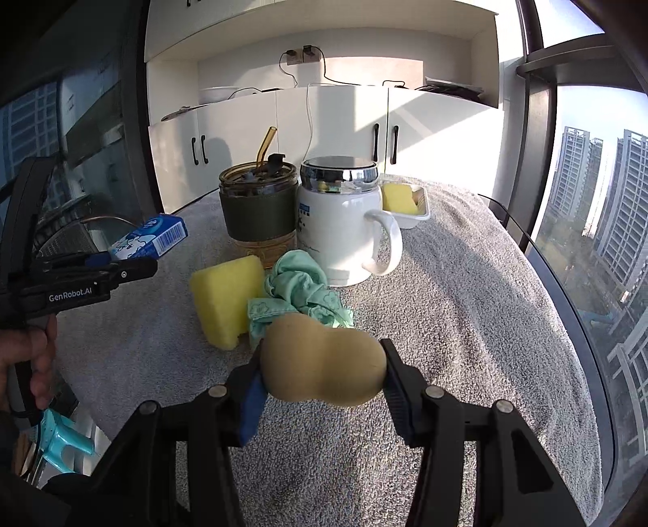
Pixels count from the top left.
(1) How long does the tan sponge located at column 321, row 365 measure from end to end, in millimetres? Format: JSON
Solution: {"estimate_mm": 50}
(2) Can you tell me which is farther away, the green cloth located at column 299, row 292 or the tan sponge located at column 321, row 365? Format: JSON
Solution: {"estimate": "green cloth"}
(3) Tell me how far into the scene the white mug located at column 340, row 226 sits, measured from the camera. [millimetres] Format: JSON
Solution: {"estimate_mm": 218}
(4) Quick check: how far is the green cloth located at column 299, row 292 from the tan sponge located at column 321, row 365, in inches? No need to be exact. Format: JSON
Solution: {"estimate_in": 3}
